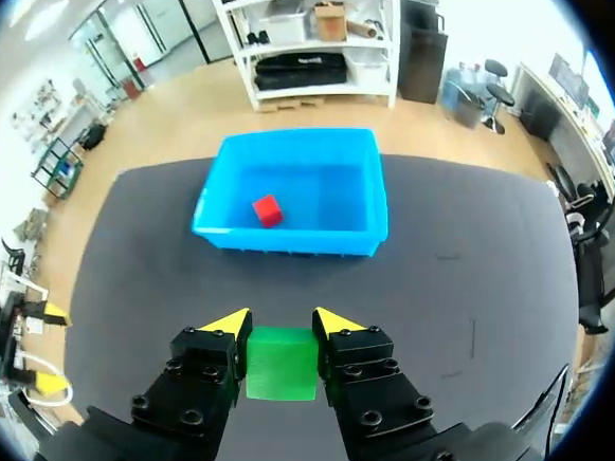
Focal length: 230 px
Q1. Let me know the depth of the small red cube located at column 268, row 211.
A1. roughly 29.4 centimeters

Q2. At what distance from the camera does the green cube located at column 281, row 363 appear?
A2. roughly 9.0 centimeters

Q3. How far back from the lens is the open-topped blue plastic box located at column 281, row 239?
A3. roughly 25.1 centimeters

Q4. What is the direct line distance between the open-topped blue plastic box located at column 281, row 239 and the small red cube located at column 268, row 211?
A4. roughly 5.9 centimeters

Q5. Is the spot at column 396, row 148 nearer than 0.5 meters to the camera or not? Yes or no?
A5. no

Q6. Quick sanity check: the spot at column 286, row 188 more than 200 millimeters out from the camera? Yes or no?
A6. yes

